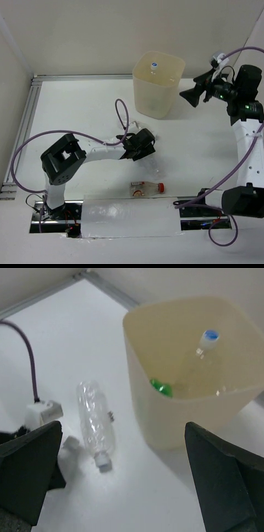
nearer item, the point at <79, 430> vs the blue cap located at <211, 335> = blue cap located at <211, 335>
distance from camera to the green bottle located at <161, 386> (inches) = 20
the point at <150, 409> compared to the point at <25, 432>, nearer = point at <150, 409>
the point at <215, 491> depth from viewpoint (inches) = 4
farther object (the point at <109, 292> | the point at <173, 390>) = point at <109, 292>
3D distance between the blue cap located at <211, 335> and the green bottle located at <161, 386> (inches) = 6
